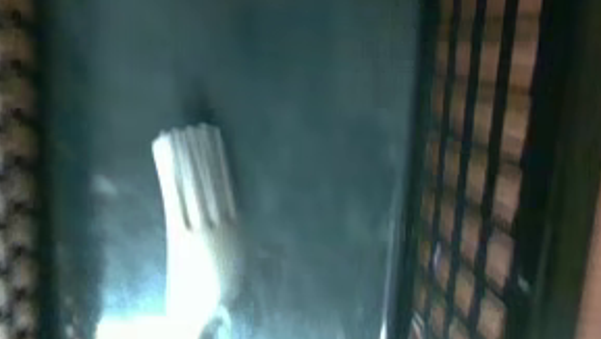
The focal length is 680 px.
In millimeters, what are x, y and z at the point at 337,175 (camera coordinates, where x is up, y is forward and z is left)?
(-2, 192, -10)

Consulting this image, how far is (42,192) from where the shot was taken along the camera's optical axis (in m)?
0.180

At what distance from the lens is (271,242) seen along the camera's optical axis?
0.640 feet

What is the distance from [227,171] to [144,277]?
4.0cm

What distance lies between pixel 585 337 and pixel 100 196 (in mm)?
148

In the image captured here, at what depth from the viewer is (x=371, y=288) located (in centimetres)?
19.8

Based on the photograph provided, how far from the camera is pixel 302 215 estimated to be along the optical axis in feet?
0.636

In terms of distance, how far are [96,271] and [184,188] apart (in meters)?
0.039

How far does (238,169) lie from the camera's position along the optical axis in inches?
7.51

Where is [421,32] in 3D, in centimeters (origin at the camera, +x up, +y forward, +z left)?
(3.5, 18.4, -3.1)

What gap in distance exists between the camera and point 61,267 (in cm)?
19.1

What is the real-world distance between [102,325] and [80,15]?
90 mm

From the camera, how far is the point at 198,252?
18.6cm

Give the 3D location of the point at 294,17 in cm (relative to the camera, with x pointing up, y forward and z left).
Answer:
(4.0, 18.4, 0.2)

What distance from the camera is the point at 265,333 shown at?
20.0 centimetres

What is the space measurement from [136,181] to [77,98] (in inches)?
1.11

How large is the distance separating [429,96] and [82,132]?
0.307ft

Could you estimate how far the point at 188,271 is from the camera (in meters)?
0.188
